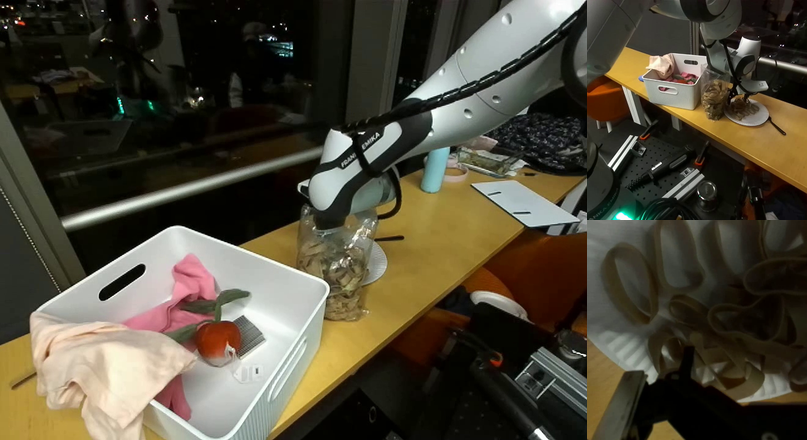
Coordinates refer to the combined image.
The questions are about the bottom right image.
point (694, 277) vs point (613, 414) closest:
point (613, 414)
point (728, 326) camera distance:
0.162 meters
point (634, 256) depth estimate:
0.153 meters
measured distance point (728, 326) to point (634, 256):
0.080 meters
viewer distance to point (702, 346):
0.164 meters
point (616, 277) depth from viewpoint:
0.162 meters
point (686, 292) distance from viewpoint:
0.162 meters
